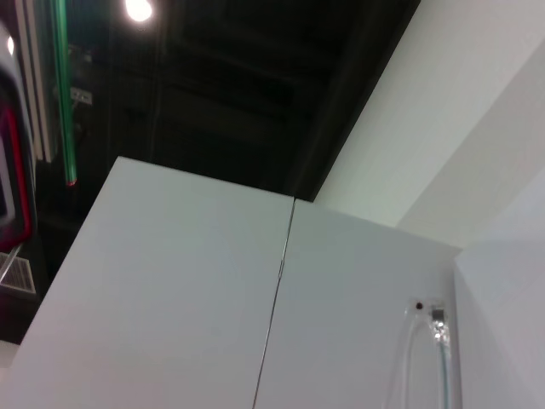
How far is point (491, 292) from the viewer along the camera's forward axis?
92.1cm

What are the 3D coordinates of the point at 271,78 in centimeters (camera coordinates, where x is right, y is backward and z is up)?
(-5.6, -398.1, 97.9)

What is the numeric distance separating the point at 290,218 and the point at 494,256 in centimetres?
38.9

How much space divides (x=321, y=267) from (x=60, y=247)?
4766 mm

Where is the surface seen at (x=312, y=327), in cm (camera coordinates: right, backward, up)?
(6.2, -94.6, -22.3)

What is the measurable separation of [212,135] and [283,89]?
0.806 meters

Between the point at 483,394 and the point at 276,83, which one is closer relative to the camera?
the point at 483,394

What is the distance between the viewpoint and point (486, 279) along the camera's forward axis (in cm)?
94.9

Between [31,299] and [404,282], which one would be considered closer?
[404,282]

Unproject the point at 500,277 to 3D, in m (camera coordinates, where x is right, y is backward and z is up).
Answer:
(0.388, -0.909, -0.125)

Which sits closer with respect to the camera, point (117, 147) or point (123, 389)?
point (123, 389)

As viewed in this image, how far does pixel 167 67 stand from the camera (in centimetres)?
404.4

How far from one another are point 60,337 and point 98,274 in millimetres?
123

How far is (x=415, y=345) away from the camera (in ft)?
3.175

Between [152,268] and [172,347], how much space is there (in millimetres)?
150

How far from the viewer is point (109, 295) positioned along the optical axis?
0.906 metres

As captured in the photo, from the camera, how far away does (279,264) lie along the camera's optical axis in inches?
39.22

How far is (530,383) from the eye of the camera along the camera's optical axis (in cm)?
76.1

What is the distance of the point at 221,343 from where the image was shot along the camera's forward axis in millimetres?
900

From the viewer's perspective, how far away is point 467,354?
37.24 inches

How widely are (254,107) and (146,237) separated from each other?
131.24 inches
